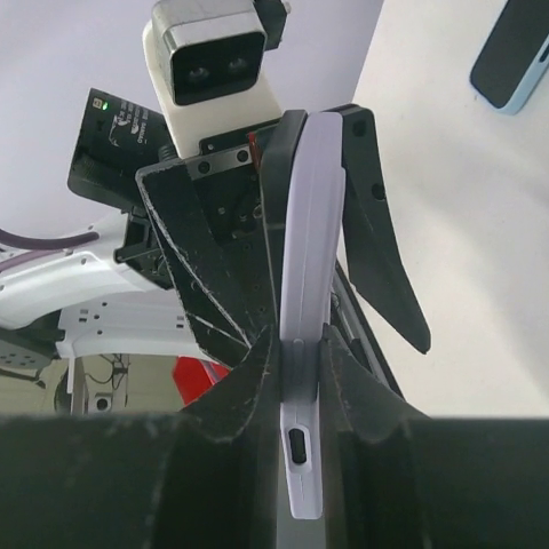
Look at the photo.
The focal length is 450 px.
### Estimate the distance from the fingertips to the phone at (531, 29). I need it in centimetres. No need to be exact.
31 cm.

